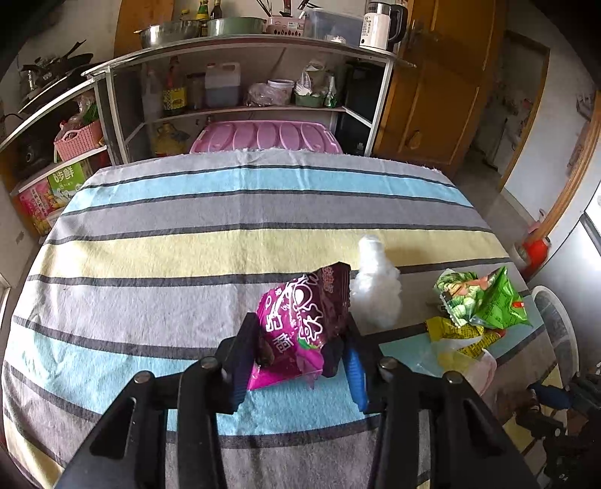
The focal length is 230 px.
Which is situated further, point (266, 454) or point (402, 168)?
point (402, 168)

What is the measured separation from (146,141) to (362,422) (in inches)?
49.40

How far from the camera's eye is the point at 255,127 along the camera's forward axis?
2.767ft

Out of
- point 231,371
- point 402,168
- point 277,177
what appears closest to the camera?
point 231,371

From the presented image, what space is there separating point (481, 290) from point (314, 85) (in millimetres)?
1112

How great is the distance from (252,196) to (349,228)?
96 millimetres

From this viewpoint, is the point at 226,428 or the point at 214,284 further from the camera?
the point at 214,284

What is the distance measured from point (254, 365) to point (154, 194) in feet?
0.683

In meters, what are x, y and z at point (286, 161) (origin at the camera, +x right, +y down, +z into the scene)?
(-0.014, -0.118, 0.266)

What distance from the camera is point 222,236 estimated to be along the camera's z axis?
0.179 metres

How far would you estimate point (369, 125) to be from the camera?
84.0 centimetres

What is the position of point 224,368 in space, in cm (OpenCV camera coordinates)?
(-2.6, 3.9, 7.4)

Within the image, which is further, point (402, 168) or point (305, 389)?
point (402, 168)

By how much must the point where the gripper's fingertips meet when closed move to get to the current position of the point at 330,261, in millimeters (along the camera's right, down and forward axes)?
(26, -33, 44)

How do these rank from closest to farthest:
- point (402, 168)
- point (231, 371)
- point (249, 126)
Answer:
point (231, 371)
point (402, 168)
point (249, 126)

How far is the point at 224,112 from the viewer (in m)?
0.840

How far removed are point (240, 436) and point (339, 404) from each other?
0.057 m

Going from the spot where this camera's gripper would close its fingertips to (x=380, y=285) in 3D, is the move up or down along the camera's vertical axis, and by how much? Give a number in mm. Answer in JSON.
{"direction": "up", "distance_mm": 19}

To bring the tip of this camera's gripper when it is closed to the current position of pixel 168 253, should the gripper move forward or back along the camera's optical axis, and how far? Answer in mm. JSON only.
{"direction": "forward", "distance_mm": 31}

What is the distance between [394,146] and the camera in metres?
1.035

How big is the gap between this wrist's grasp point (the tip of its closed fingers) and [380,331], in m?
0.058

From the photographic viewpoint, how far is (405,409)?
0.053 m

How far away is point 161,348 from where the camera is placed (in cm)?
11.6

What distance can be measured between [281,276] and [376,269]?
0.065 m

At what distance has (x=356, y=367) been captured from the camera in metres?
0.080

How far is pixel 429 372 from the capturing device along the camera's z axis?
122 mm

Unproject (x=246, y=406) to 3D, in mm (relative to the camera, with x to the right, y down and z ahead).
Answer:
(-27, 78, 104)
